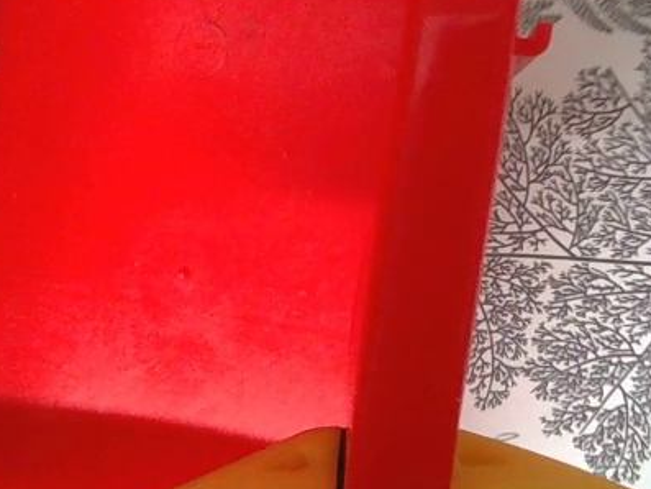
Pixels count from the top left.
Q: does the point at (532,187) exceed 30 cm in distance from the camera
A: No.
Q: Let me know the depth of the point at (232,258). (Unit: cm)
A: 14.6 cm.
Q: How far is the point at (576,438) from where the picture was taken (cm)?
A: 15.8 cm.
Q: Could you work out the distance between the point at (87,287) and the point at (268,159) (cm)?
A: 5.2 cm.
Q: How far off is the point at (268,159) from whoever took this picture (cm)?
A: 14.0 cm.
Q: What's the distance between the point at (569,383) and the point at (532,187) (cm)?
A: 5.0 cm.
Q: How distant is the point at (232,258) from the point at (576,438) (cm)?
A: 9.6 cm.
